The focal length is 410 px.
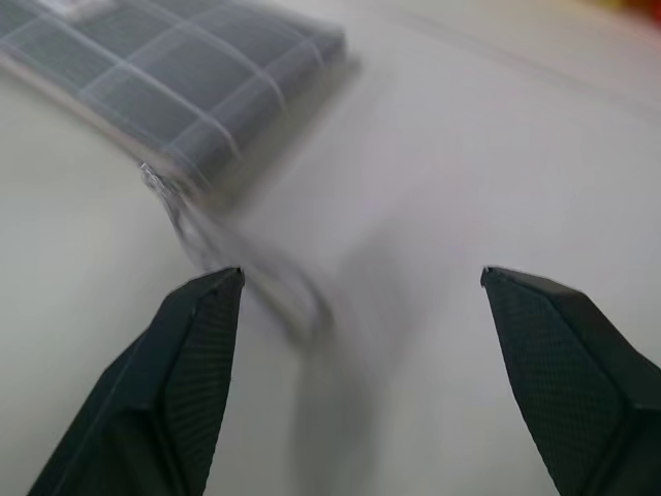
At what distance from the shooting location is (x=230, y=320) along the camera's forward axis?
0.089 m

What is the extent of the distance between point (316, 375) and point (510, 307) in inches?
2.30

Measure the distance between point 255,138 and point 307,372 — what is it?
9.9 cm

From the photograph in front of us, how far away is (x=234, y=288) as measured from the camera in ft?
0.309

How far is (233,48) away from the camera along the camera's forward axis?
192 millimetres

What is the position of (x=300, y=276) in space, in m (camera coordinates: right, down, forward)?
(-0.009, 0.009, 0.137)

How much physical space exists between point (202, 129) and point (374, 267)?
9.0 cm

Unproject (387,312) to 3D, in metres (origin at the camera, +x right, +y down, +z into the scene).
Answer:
(0.020, 0.021, 0.131)

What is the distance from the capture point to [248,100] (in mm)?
179

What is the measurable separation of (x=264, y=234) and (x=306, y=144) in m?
0.050

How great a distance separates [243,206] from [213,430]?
9.3 cm

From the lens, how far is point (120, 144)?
6.25 inches

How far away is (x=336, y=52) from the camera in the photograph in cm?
20.7

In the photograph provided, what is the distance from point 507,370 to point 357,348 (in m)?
0.046

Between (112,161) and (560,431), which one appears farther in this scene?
(112,161)

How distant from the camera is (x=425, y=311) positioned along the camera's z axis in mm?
131

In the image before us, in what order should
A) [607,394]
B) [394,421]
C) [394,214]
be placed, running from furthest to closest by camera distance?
[394,214] → [394,421] → [607,394]

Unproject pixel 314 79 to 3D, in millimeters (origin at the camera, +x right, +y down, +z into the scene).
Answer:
(-6, -80, 194)

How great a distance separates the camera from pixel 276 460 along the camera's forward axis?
0.347 feet

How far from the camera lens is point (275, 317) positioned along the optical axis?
12.8cm

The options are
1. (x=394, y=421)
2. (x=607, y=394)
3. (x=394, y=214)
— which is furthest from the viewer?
(x=394, y=214)

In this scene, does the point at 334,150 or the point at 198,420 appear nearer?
the point at 198,420
